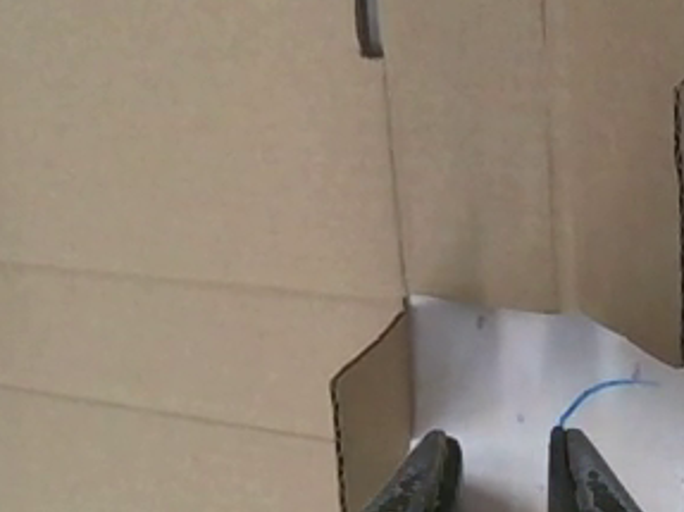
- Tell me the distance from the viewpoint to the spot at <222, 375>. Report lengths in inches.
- The spot at <222, 375> is at a depth of 8.2in.
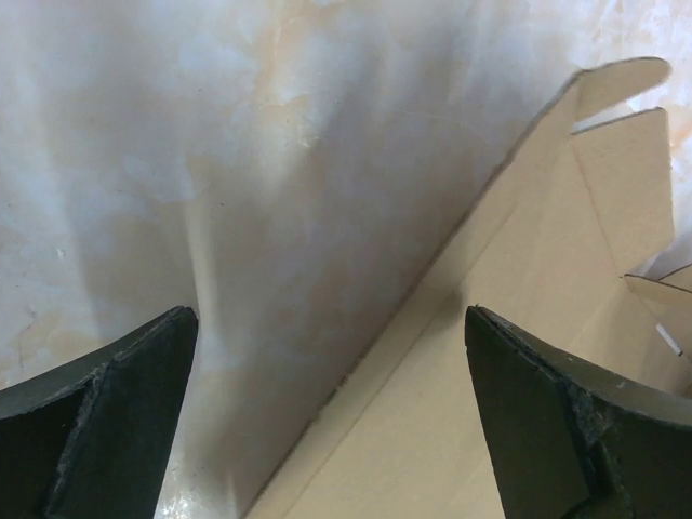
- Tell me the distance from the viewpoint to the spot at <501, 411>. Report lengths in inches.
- The spot at <501, 411> is at a depth of 4.7in.
